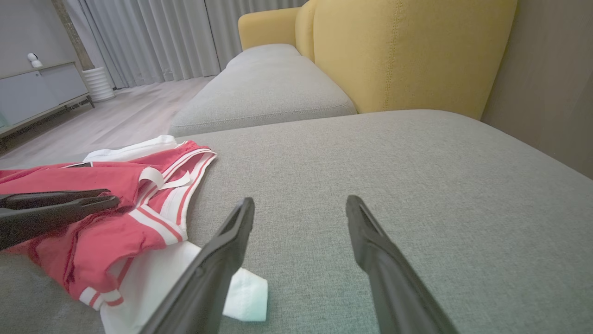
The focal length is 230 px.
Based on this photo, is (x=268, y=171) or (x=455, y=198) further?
(x=268, y=171)

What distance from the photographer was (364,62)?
0.62m

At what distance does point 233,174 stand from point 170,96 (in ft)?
9.10

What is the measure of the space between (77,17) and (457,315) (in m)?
4.30

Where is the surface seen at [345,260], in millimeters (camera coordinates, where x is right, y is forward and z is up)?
(38, 179, -59)

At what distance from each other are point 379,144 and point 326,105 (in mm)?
369

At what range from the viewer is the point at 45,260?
0.17 metres

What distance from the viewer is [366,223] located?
94 millimetres

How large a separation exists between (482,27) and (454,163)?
1.426 ft

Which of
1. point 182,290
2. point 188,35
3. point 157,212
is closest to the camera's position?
point 182,290

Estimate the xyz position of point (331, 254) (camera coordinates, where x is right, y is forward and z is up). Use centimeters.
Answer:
(2.8, 18.4, -5.6)

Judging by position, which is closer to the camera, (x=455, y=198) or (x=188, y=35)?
(x=455, y=198)

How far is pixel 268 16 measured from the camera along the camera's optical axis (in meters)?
2.42

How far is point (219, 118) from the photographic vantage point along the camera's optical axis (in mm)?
636

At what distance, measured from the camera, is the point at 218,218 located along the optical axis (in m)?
0.22

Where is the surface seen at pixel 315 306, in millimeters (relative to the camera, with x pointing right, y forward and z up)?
(13, 155, -83)

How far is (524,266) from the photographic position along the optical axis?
0.522 feet

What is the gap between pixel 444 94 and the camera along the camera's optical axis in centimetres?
55.6

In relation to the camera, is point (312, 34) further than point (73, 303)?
Yes

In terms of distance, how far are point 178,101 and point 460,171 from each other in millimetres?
2565

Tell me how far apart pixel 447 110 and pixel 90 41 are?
4164 mm

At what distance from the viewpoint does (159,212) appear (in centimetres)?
21.1

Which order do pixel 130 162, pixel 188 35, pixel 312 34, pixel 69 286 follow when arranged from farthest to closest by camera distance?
1. pixel 188 35
2. pixel 312 34
3. pixel 130 162
4. pixel 69 286
